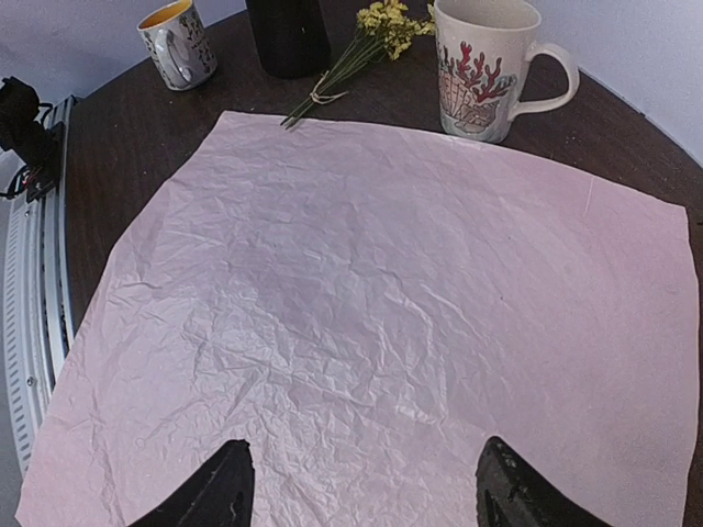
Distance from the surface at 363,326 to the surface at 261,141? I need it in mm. 238 millimeters
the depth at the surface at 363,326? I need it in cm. 27.4 centimeters
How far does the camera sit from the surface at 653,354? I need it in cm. 23.0 centimeters
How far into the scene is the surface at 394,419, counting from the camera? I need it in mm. 237 millimeters
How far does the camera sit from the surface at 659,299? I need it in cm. 25.0 centimeters
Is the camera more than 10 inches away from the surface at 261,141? yes
